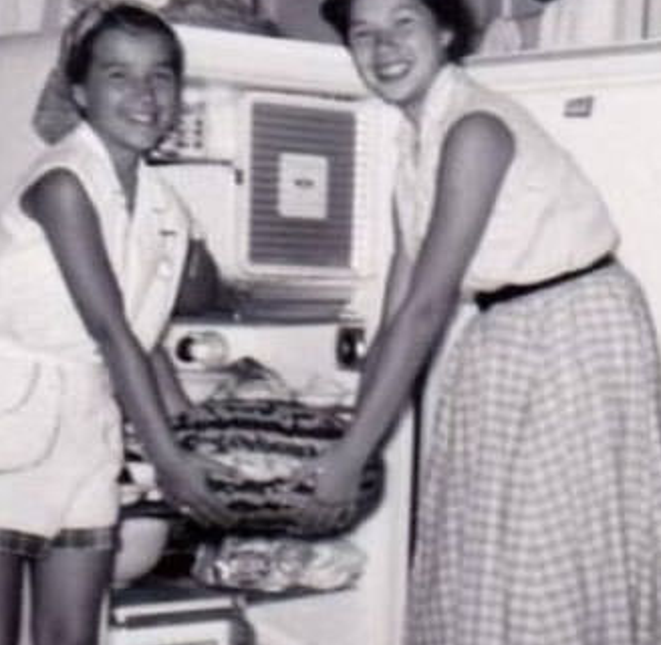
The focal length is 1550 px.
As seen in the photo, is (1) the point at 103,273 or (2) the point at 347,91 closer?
(1) the point at 103,273

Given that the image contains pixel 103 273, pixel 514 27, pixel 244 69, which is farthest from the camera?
pixel 514 27

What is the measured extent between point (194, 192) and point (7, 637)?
92cm

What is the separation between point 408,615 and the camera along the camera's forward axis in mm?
2428

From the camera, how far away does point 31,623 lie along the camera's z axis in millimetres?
2374

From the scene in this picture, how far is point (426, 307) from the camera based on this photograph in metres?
2.18

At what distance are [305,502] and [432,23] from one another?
719 mm

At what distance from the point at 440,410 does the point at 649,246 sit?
54 centimetres

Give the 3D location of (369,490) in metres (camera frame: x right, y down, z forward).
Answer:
(0.07, 0.28, 2.56)

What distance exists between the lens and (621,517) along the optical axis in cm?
227

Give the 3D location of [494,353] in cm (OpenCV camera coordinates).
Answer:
(24, 5, 228)

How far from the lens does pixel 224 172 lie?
9.19 feet

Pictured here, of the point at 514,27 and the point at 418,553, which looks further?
the point at 514,27

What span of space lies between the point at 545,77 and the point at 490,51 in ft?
3.26

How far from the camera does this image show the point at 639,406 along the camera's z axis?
2285 mm

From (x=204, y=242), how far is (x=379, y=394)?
628mm

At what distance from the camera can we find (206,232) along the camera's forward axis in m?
2.80

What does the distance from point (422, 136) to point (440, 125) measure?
0.14 feet

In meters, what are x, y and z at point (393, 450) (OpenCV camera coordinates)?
(0.11, 0.23, 2.75)

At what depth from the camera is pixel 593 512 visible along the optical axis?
2.23 meters

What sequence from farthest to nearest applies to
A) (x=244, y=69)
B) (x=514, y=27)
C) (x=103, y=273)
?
(x=514, y=27) > (x=244, y=69) > (x=103, y=273)

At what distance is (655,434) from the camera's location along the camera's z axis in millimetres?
2310

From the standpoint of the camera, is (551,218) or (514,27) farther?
(514,27)
